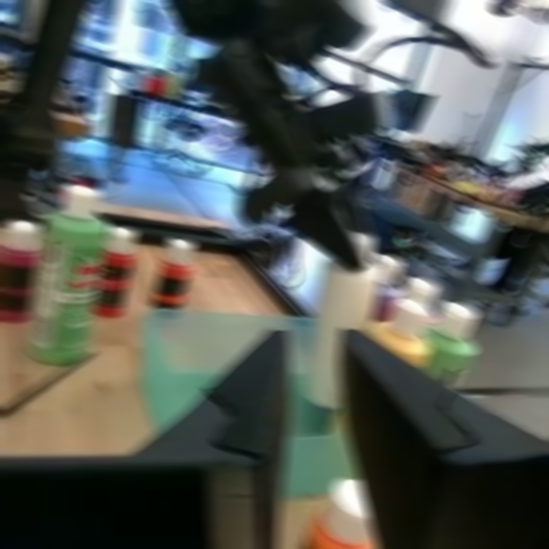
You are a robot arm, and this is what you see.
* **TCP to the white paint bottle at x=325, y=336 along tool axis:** 11.4 inches
